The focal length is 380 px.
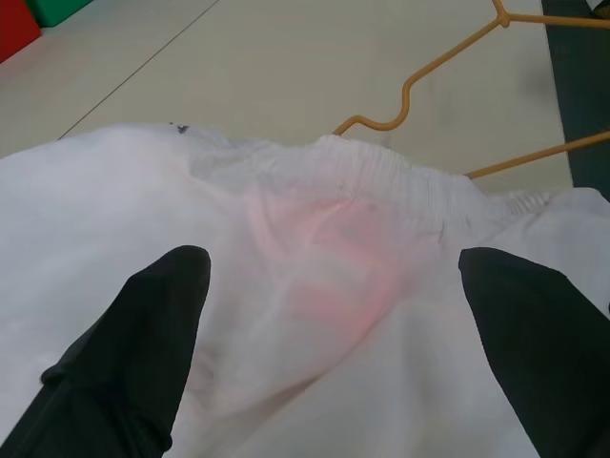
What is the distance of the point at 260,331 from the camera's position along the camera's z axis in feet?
0.51

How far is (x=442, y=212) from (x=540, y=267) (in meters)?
0.11

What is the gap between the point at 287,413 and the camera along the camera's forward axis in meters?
0.13

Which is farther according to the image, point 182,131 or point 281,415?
point 182,131

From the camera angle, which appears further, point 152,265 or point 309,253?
point 309,253

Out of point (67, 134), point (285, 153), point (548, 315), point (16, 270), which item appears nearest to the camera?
point (548, 315)

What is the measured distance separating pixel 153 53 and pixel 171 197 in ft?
0.92

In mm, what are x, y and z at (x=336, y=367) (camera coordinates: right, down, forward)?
(12, 52, 143)

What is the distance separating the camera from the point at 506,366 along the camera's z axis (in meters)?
0.08

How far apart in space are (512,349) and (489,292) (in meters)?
0.01

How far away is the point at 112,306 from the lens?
0.07m

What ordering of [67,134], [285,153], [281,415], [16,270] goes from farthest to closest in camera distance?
[67,134] > [285,153] > [16,270] > [281,415]

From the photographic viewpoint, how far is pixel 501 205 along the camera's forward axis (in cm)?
19.3

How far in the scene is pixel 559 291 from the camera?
7.1 cm

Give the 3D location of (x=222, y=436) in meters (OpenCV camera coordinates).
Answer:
(-0.028, 0.070, 0.127)

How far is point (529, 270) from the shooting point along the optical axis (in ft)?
0.26

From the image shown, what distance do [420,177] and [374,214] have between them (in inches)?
1.44

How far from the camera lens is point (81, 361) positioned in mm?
59

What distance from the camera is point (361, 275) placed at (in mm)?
173

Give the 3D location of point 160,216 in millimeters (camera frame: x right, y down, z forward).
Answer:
(-78, -8, 203)

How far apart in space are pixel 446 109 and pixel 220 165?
0.17 meters

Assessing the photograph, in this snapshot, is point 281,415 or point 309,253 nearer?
point 281,415

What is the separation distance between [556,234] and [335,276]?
0.10 meters
